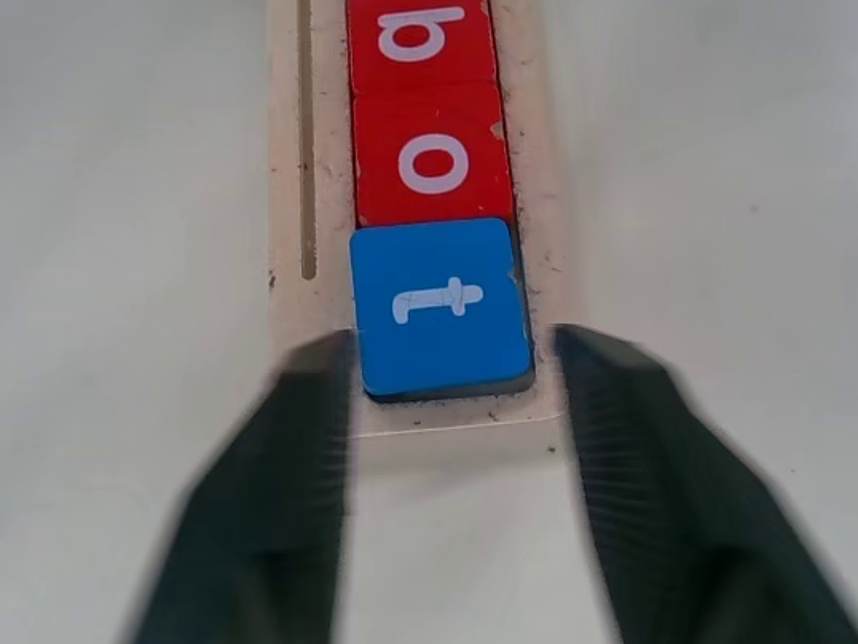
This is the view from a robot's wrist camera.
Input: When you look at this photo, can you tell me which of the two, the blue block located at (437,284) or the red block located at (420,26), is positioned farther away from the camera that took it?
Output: the red block
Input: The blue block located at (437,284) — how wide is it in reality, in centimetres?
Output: 3.0 cm
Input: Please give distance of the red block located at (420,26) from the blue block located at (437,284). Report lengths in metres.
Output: 0.061 m
